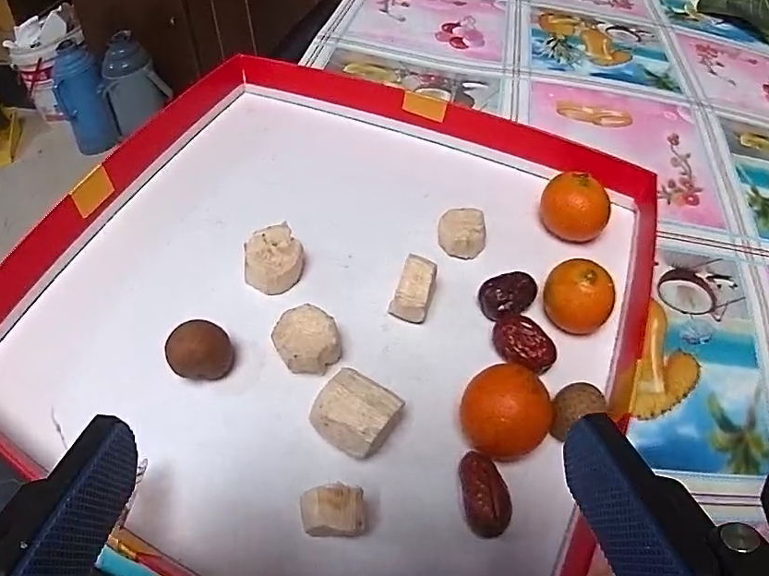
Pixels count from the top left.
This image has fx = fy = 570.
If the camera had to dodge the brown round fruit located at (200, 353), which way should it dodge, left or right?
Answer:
Right.
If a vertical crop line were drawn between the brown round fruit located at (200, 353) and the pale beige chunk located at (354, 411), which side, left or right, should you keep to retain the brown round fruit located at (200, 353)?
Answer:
Left.
